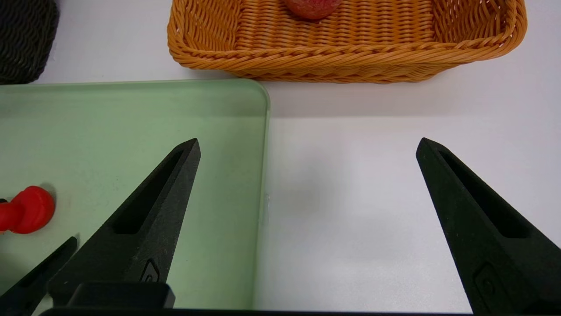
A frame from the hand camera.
Operator: which of pixel 215,242 and the tray at 132,123 does the camera see from farther away
[A] pixel 215,242
[B] the tray at 132,123
Robot: B
Operator: depth of pixel 20,42
[A] 78 millimetres
[B] 720 millimetres
[C] 343 millimetres
[D] 164 millimetres
Robot: C
Operator: Where along the depth axis is pixel 356,78, counting from the camera?
[A] 1111 millimetres
[B] 469 millimetres
[C] 305 millimetres
[D] 722 millimetres
Robot: C
Operator: Straight-line distance, pixel 20,42 to the tray at 132,123?
[A] 172 millimetres
[B] 331 millimetres
[C] 637 millimetres
Robot: A
Operator: How far away does pixel 80,244 sit from the point where this was shot?
[A] 297 millimetres
[B] 603 millimetres
[C] 147 millimetres
Robot: A
Operator: What is the distance between the camera and pixel 544,216?
[A] 116 millimetres
[B] 53 millimetres
[C] 254 millimetres
Robot: C
Operator: what is distance between pixel 80,244 and pixel 219,53
[A] 1112 millimetres
[B] 2362 millimetres
[C] 524 millimetres
[D] 246 millimetres
Robot: D
